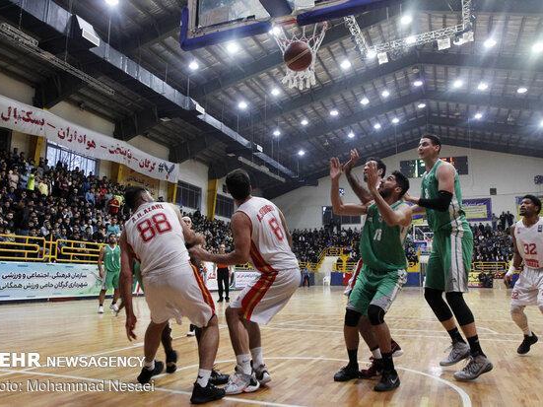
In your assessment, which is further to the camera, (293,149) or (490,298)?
(293,149)

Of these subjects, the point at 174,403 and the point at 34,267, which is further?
the point at 34,267

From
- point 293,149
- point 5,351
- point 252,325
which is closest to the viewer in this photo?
point 252,325

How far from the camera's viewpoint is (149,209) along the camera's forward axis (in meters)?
3.22

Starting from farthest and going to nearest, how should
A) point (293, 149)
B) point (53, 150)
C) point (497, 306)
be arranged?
point (293, 149), point (53, 150), point (497, 306)

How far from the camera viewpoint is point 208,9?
245 inches

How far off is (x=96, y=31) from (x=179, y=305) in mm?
13749

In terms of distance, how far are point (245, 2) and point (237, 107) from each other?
15354 millimetres

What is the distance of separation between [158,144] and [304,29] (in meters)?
12.8

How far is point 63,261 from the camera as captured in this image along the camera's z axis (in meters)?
13.0

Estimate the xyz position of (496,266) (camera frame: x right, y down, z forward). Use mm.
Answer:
(13170, 3696, 25249)

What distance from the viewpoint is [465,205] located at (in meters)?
31.3

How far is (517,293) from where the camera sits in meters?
4.69

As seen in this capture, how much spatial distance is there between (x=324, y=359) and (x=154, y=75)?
559 inches

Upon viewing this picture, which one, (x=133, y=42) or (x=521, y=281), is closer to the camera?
(x=521, y=281)

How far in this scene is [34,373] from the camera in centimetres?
357

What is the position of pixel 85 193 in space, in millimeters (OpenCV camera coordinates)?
(-7206, -382, 16456)

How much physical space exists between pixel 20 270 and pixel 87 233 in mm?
3489

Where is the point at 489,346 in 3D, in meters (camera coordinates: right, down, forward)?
(2.66, 1.75, 5.27)

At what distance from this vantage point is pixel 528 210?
4582 mm

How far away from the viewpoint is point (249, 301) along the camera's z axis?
3.18 metres

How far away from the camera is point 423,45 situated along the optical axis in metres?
18.7

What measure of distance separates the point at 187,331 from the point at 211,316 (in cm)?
352
